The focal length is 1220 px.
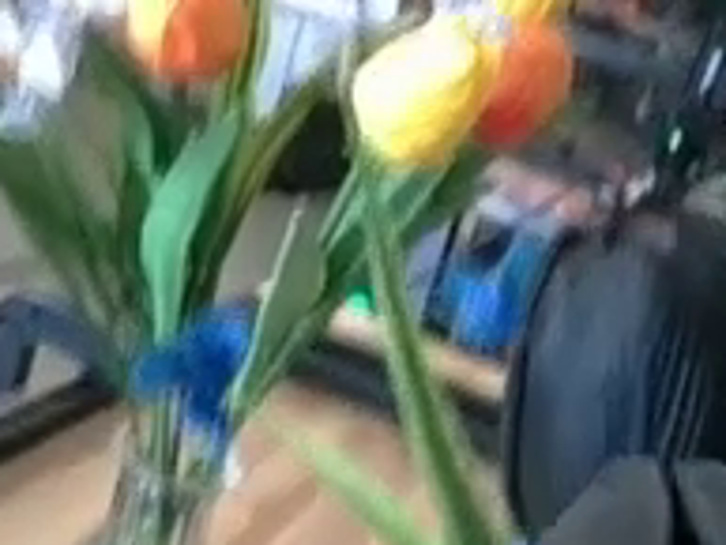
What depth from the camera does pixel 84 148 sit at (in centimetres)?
39.8

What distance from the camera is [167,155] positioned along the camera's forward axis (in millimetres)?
402

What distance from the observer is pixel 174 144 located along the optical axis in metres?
0.399

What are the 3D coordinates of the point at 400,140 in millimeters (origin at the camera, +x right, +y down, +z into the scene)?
(12, -37, 347)

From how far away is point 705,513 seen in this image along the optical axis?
0.089 metres

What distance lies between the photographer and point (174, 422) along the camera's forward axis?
443 millimetres

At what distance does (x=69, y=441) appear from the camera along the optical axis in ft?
2.392

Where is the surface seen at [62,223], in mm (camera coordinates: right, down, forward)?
(-93, -15, 409)

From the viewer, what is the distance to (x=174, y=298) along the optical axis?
42.0 cm

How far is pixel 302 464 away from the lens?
780 millimetres

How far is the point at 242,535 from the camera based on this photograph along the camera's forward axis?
67.8cm
